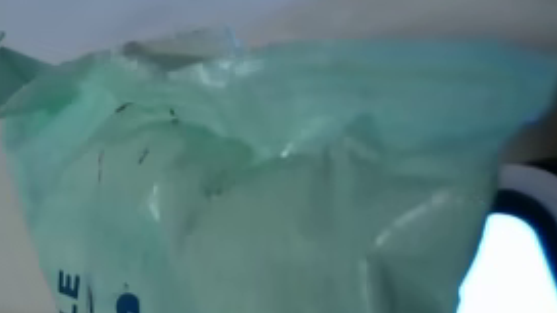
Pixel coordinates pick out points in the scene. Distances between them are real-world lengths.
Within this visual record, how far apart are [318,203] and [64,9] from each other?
150 millimetres

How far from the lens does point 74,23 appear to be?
20.5 cm

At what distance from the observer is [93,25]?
0.205m

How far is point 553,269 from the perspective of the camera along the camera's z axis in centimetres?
16.7

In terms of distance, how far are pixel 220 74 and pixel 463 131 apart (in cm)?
3.1

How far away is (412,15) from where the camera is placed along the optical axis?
200 mm

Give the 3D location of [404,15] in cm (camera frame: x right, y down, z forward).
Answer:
(3.6, -4.1, 20.0)

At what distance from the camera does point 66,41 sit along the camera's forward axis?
0.692 ft

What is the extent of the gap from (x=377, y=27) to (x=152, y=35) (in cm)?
6.9

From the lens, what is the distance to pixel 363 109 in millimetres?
81

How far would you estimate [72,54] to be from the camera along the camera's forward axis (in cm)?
21.5

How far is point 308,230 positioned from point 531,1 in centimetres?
14.6

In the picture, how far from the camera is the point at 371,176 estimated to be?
7.8 cm

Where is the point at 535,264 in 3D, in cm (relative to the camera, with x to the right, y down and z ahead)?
(6.4, 2.7, 16.9)

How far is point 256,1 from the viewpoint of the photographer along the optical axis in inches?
7.75

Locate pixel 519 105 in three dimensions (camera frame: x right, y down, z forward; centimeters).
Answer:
(2.8, -0.6, 8.1)
